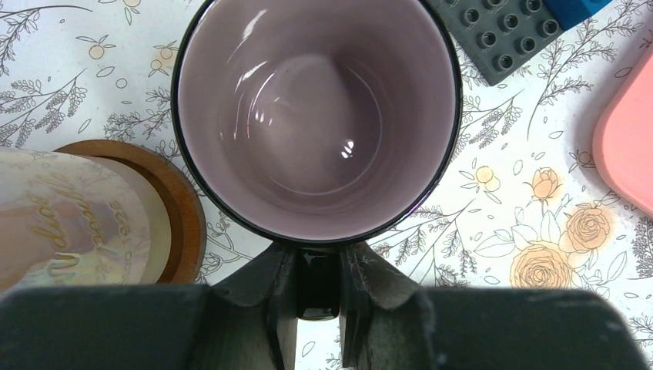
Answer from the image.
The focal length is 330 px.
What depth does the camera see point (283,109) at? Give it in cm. 13.7 centimeters.
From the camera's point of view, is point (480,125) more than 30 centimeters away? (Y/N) N.
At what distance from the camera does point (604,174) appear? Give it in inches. 7.5 inches.
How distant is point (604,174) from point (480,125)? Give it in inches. 3.0 inches.
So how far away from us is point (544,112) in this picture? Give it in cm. 20.0 centimeters.
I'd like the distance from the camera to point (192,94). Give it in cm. 10.3 centimeters.
